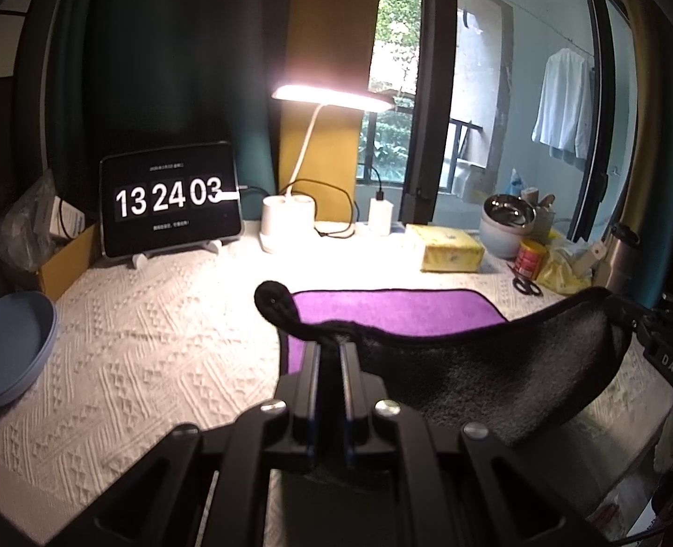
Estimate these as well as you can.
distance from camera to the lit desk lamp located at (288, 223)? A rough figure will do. The camera is separated from the lit desk lamp located at (288, 223) by 19 inches.
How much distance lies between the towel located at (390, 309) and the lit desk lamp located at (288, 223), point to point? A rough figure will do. From the towel located at (390, 309) to the lit desk lamp located at (288, 223) it is 9 inches.
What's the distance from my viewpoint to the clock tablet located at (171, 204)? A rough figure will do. By my estimate, the clock tablet located at (171, 204) is 16 inches from the camera.
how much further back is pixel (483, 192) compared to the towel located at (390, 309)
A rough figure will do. Pixel (483, 192) is farther from the camera than the towel located at (390, 309) by 71 inches.
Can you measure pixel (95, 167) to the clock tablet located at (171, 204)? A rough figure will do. The clock tablet located at (171, 204) lies at a distance from pixel (95, 167) of about 9 inches.
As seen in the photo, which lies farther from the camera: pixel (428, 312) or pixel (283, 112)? In this photo, of pixel (428, 312) and pixel (283, 112), the more distant one is pixel (283, 112).
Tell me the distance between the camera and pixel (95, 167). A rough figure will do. By my estimate, pixel (95, 167) is 15 inches from the camera.
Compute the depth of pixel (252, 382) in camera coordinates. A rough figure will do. In camera coordinates, pixel (252, 382) has a depth of 9 inches.
